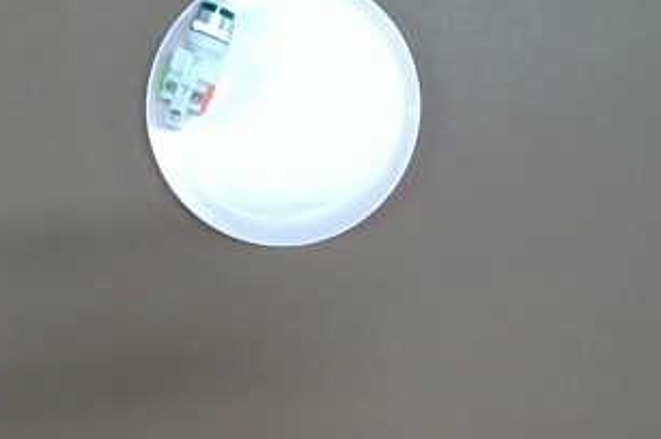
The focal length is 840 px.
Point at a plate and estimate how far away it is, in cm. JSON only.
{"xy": [304, 136], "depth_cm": 58.1}
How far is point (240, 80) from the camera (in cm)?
57.5
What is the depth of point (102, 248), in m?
0.604
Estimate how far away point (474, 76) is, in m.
0.573
